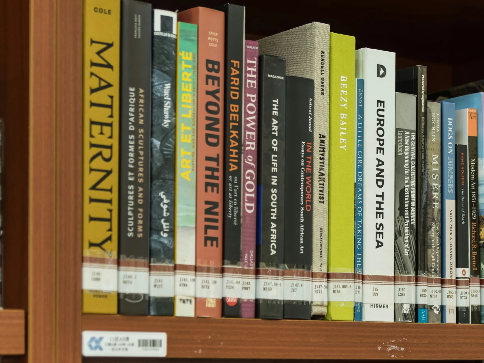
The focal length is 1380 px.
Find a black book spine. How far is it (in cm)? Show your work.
Location: (134, 157)
Endpoints: (134, 313), (136, 2)
Size in pixels = sqrt((136 - 134)^2 + (313 - 2)^2) = 311 px
Real size ≈ 28.7 cm
Depth = focal length * real size / size in pixels = 1380 * 28.7 / 311 = 127.4 cm
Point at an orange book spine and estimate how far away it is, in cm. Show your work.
Location: (210, 159)
Endpoints: (207, 9), (210, 315)
Size in pixels = sqrt((210 - 207)^2 + (315 - 9)^2) = 306 px
Real size ≈ 29.3 cm
Depth = focal length * real size / size in pixels = 1380 * 29.3 / 306 = 132.1 cm
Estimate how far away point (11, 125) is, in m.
1.265
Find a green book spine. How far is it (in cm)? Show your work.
Location: (340, 176)
Endpoints: (340, 317), (342, 35)
Size in pixels = sqrt((342 - 340)^2 + (317 - 35)^2) = 282 px
Real size ≈ 28.7 cm
Depth = focal length * real size / size in pixels = 1380 * 28.7 / 282 = 140.4 cm
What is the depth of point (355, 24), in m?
1.702
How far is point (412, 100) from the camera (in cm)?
146.8
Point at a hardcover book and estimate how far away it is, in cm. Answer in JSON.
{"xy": [103, 140], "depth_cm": 125.7}
